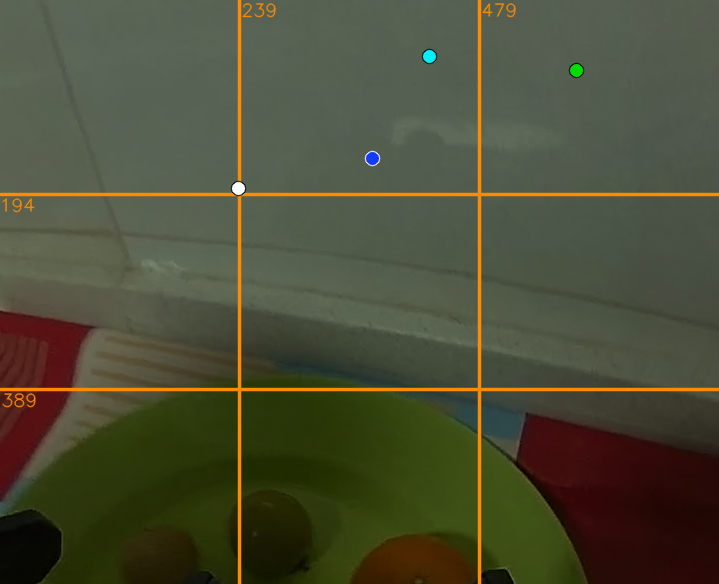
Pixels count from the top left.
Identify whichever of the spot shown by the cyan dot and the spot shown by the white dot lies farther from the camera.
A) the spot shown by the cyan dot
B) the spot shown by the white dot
B) the spot shown by the white dot
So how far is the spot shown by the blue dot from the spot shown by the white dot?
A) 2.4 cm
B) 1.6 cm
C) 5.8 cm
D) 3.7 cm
C) 5.8 cm
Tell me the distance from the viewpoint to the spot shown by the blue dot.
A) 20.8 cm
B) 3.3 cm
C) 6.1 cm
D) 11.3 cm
A) 20.8 cm
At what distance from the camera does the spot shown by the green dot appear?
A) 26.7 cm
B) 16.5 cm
B) 16.5 cm
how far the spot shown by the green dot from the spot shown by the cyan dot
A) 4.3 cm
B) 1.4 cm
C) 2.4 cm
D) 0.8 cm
A) 4.3 cm
